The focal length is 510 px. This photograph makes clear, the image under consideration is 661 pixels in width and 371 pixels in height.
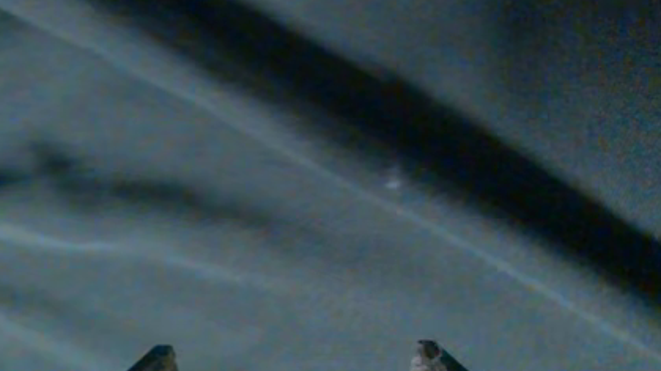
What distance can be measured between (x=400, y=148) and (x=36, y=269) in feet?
0.505

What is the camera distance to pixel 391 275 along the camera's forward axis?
168mm

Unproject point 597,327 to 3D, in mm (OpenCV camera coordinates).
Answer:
(80, 43, 159)

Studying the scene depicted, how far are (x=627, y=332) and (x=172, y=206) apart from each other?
15.0 cm

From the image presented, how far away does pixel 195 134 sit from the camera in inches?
6.53

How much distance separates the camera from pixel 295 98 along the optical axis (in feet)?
0.509

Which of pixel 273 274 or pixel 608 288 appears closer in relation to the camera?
pixel 608 288

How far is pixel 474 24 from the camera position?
14.0 centimetres

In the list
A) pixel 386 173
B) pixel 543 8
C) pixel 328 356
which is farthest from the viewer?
pixel 328 356

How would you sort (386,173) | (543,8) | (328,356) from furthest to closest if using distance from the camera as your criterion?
1. (328,356)
2. (386,173)
3. (543,8)

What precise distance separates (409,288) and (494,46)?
0.078 metres

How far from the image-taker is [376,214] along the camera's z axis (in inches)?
6.38

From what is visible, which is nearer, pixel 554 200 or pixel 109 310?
pixel 554 200

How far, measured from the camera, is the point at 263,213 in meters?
0.170

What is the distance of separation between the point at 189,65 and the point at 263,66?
0.96 inches

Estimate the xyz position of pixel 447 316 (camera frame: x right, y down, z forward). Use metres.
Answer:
(0.038, 0.043, 0.168)

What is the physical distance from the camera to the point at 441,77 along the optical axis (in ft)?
0.478

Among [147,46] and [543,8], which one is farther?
[147,46]

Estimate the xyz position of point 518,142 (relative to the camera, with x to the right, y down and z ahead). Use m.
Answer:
(0.052, -0.012, 0.147)

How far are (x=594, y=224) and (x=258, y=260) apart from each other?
104mm

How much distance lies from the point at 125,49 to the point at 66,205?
6.5 centimetres

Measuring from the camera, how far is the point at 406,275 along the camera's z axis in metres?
0.167

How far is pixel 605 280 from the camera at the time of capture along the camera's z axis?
15.4 centimetres
